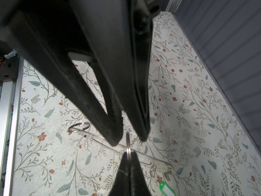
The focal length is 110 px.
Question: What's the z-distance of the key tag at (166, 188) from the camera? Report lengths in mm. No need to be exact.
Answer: about 287 mm

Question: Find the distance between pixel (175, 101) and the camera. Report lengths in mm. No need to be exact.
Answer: about 405 mm

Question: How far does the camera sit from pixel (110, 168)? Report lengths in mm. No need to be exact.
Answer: about 280 mm

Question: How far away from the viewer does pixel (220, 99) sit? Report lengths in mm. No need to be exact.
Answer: about 459 mm

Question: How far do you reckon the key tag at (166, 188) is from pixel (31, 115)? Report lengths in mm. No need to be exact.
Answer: about 390 mm

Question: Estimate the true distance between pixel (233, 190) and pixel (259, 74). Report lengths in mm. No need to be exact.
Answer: about 372 mm

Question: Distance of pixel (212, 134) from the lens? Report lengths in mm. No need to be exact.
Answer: about 385 mm

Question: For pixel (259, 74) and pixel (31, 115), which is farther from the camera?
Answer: pixel (259, 74)

